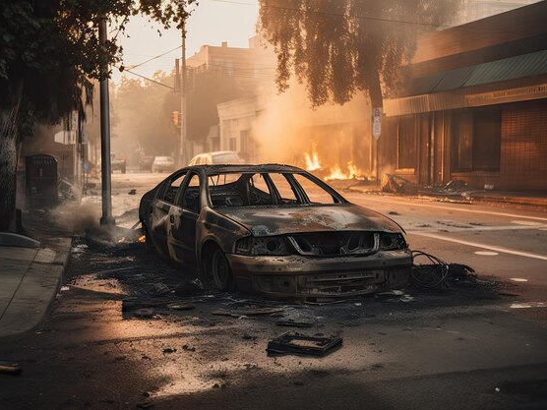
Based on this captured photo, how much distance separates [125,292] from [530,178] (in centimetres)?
1940

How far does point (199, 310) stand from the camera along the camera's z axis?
6558 mm

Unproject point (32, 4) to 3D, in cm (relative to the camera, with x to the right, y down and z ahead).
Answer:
(-381, -318, 1072)

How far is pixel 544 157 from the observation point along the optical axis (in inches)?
915

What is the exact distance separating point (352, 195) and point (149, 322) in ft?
65.3

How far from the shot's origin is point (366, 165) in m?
36.2

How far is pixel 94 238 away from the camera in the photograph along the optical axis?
12.8m

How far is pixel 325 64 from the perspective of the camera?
29.8 m

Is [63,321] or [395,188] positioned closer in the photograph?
[63,321]

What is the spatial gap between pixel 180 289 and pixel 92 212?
11590 mm

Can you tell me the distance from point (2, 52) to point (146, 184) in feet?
83.1

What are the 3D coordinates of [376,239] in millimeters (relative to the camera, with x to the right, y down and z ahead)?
(1021, 342, 6764)

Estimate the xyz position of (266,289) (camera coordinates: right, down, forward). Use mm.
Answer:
(-70, 804, 6457)

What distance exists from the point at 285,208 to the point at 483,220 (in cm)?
910

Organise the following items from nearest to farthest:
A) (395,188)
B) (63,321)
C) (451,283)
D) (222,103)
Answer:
1. (63,321)
2. (451,283)
3. (395,188)
4. (222,103)

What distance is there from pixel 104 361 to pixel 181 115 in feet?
146

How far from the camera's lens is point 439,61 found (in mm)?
29346

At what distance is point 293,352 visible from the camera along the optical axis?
504cm

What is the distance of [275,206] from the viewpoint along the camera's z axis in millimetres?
7493

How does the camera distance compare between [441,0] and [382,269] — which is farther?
[441,0]

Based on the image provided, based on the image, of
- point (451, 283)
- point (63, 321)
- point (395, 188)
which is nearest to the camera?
point (63, 321)

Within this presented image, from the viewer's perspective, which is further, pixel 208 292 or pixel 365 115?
pixel 365 115

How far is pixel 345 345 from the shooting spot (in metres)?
5.26
